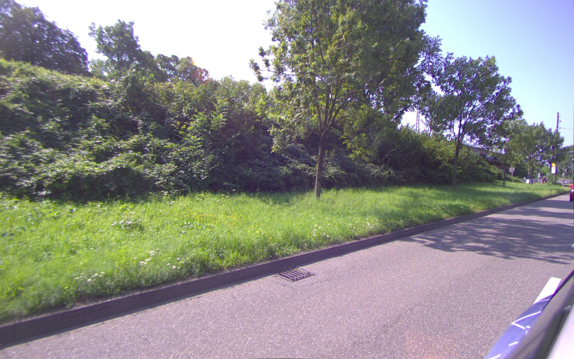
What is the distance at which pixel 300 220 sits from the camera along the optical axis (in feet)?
24.1

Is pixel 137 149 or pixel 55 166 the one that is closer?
pixel 55 166

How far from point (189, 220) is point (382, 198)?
31.5 ft

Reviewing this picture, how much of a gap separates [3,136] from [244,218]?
26.2 feet

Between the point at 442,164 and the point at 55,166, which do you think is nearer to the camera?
the point at 55,166

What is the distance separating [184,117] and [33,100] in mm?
5476

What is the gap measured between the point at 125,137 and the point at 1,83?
4506mm

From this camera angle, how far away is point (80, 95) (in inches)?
504

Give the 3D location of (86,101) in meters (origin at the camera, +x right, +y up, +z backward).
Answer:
(-8.56, 3.10, -12.90)

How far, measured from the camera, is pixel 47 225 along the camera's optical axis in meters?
5.38

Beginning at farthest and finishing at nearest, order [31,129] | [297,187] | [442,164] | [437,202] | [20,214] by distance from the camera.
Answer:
1. [442,164]
2. [297,187]
3. [437,202]
4. [31,129]
5. [20,214]

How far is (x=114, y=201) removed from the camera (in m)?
8.03

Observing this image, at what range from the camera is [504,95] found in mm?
18637

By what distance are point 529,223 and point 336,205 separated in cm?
601

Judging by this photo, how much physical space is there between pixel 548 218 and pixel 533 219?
3.27ft

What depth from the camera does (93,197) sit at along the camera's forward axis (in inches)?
329

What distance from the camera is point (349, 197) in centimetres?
1300

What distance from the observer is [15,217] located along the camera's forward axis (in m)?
5.76

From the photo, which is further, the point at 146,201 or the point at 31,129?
the point at 31,129

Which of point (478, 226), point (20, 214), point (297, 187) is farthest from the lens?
point (297, 187)

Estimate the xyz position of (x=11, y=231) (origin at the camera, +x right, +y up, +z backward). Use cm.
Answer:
(-443, -87, -484)

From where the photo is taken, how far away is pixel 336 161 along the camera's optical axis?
18.0m

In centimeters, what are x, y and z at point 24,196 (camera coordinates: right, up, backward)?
(-645, -50, -742)
